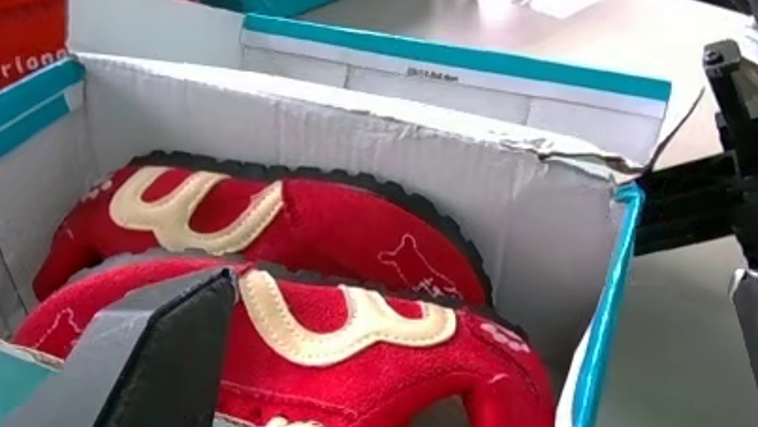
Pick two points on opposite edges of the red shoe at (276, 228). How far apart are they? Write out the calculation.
True span: about 13.3 cm
Edge pixels: (61, 226), (458, 231)
Span in the image = sqrt((458 - 61)^2 + (231 - 226)^2) = 397 px
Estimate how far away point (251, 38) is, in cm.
31.5
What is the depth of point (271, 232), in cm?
22.3
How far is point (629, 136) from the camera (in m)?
0.266
